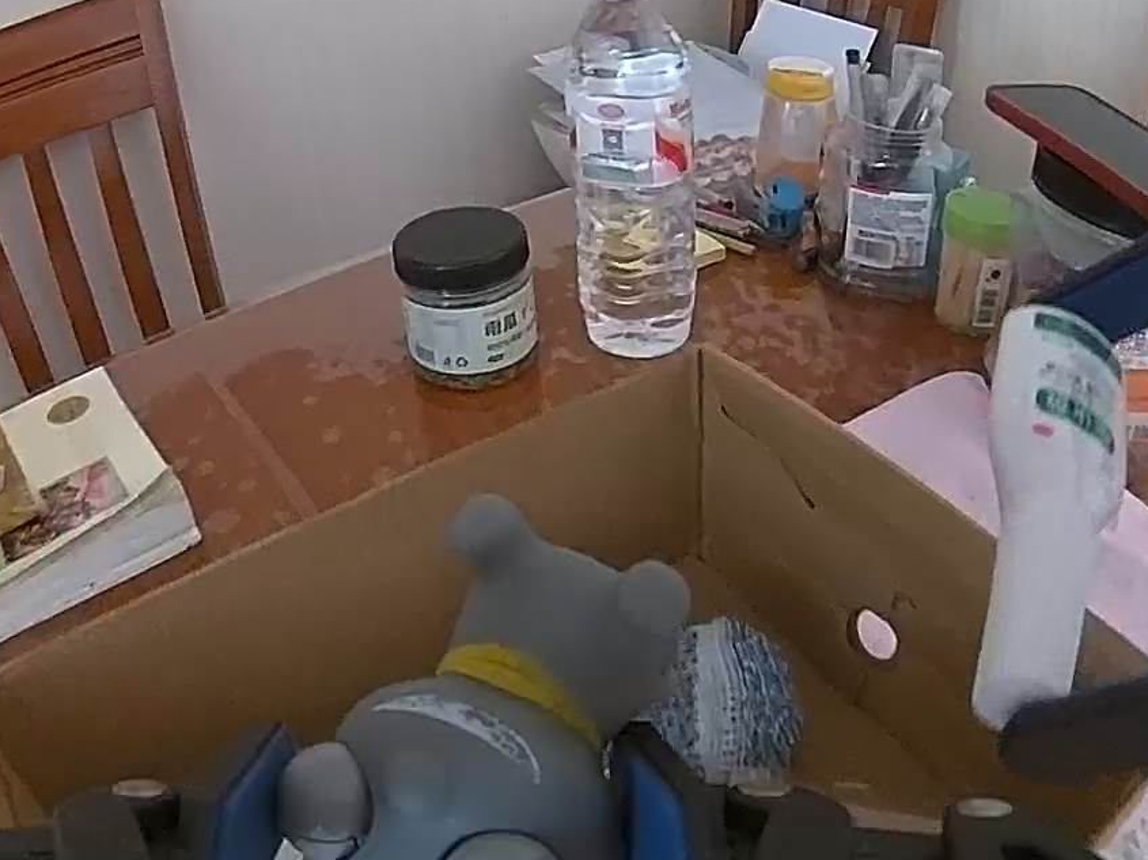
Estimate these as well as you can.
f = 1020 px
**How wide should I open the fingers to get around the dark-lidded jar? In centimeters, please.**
6.8 cm.

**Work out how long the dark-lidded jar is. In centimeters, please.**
9.9 cm.

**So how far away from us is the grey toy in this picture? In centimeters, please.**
12.5 cm.

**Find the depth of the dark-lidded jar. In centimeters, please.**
49.7 cm.

